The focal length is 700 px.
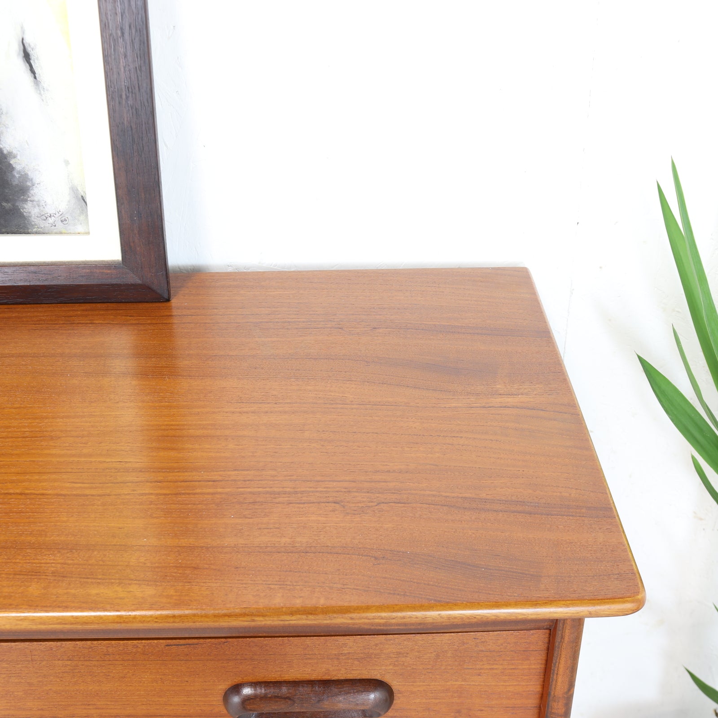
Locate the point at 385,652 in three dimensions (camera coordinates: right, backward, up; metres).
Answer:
(0.02, -0.53, -0.22)

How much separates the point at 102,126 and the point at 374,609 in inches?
23.5

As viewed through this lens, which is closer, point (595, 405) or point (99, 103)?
point (99, 103)

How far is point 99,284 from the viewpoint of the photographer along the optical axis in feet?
2.69

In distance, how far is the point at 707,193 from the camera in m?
0.93

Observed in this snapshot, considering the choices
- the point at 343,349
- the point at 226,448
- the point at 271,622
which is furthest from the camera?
the point at 343,349

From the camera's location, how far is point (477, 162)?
2.96ft

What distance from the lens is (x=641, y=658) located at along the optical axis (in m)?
1.25

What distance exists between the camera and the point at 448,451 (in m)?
0.60

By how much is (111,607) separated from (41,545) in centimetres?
9

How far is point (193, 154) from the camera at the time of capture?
0.89 meters

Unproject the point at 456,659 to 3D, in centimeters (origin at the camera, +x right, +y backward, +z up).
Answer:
(7, -53, -23)

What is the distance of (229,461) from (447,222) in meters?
0.49

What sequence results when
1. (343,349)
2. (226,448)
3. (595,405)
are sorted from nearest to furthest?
(226,448), (343,349), (595,405)

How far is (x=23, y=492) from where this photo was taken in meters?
0.56

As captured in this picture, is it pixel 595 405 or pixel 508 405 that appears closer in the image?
pixel 508 405

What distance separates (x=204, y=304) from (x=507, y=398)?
1.27ft

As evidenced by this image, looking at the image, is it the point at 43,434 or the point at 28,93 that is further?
the point at 28,93

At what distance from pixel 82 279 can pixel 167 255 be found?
10 centimetres

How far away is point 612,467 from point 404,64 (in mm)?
678

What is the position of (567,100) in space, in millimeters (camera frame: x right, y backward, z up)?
(258, -867, 320)

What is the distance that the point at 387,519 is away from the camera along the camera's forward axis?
1.74 feet

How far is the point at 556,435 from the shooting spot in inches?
24.7
